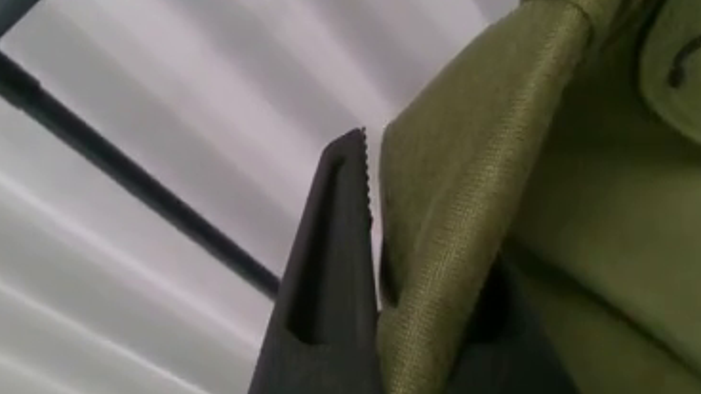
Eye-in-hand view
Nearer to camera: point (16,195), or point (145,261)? Point (16,195).
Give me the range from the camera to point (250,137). 114.9 cm.
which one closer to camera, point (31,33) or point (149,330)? Point (31,33).
